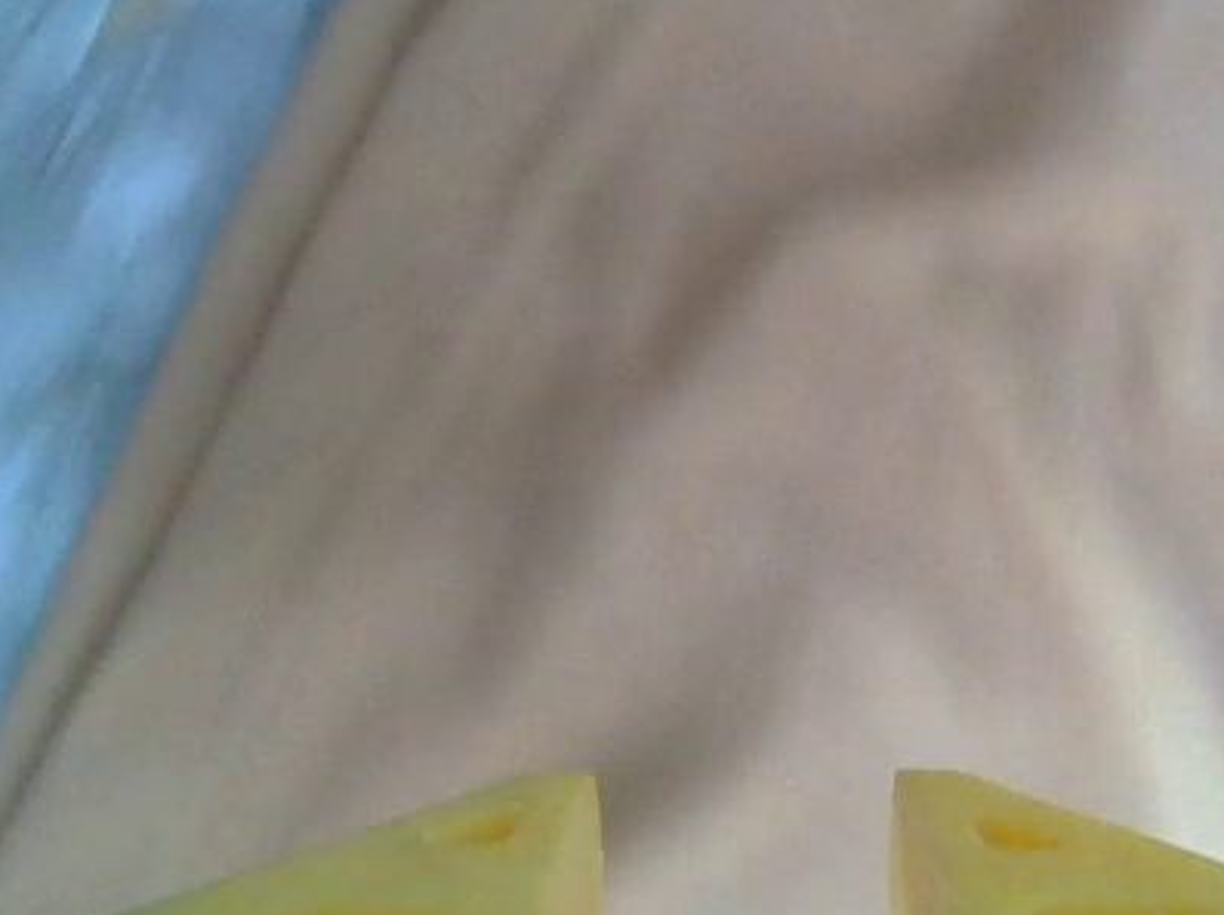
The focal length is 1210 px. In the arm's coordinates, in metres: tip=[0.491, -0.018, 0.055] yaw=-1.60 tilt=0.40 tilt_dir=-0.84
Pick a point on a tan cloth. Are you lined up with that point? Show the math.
Tan cloth: at (969, 211)
Where the gripper would land: (652, 678)
Gap right in the picture ≈ 0.033 m
Gap up in the picture ≈ 0.047 m
Picture right, in the arm's axes = (cos(yaw), sin(yaw)) = (cos(-1.60), sin(-1.60)) = (-0.029, -1.000)
Picture up, in the arm's axes = (-sin(yaw), cos(yaw)) = (1.000, -0.029)
Move = gap right · picture right + gap up · picture up = 0.033 · (-0.029, -1.000) + 0.047 · (1.000, -0.029) = (0.046, -0.034) m
New position = tip + move = (0.491, -0.018) + (0.046, -0.034) = (0.537, -0.052) m
Distance to move = √(0.046² + (-0.034)²) = 0.057 m
Lined up (within 0.02 m)? 0.057 ≥ 0.02, so no
